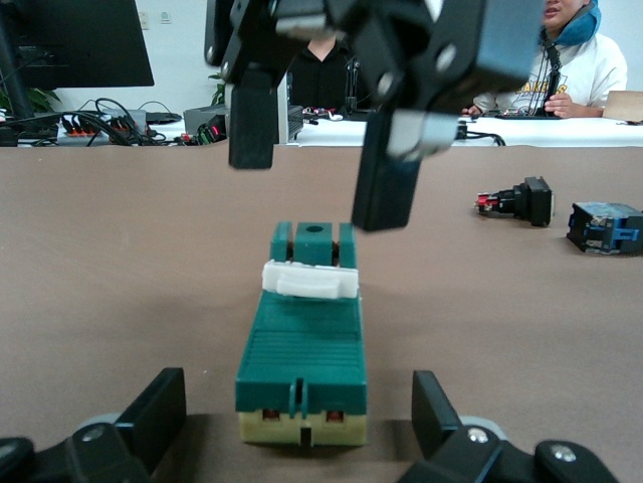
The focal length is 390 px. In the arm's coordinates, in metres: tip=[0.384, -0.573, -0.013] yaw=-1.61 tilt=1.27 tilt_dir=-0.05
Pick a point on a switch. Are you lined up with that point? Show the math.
Switch: at (301, 352)
Going straight down, the gripper lands at: (300, 393)
Error right in the image ≈ 0.003 m
Error up in the image ≈ -0.016 m, after correcting for the viewing angle (in raw pixels, the point is above the landing spot)
Image right, in the arm's axes = (cos(yaw), sin(yaw)) = (cos(-1.61), sin(-1.61)) = (-0.039, -0.999)
Image up, in the arm's axes = (-sin(yaw), cos(yaw)) = (0.999, -0.039)
Move = error right × image right + error up × image up = 0.003 × (-0.039, -0.999) + (-0.016) × (0.999, -0.039) = (-0.016, -0.002) m
New position = tip + move = (0.384, -0.573) + (-0.016, -0.002) = (0.368, -0.575) m
Length of the move = √((-0.016)² + (-0.002)²) = 0.016 m
Lined up (within 0.02 m)? 0.016 < 0.02, so yes
